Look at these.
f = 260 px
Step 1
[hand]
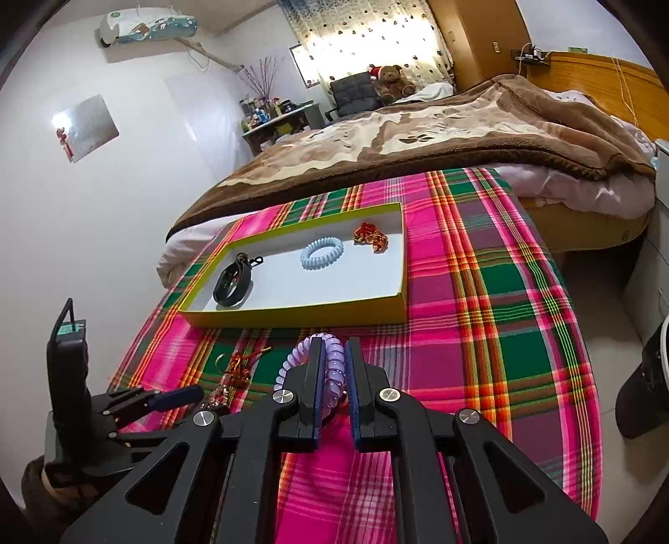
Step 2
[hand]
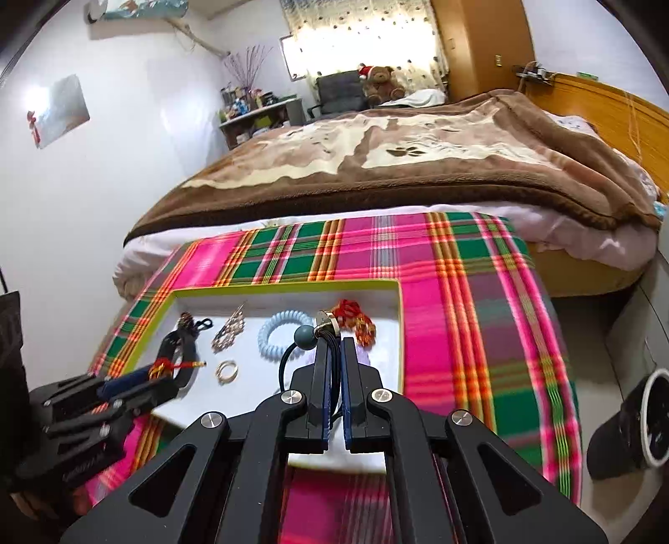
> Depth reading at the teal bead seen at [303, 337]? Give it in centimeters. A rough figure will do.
Approximately 13 cm.
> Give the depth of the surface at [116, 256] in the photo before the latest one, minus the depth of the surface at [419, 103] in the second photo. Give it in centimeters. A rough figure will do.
-58 cm.
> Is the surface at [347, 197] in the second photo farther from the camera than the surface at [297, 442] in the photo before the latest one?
Yes.
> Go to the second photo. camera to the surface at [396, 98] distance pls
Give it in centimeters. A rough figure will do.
Approximately 181 cm.
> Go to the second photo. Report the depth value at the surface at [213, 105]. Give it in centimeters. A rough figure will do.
Approximately 183 cm.
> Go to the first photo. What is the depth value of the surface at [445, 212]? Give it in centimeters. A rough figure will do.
Approximately 29 cm.
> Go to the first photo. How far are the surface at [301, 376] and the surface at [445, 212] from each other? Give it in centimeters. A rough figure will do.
Approximately 28 cm.
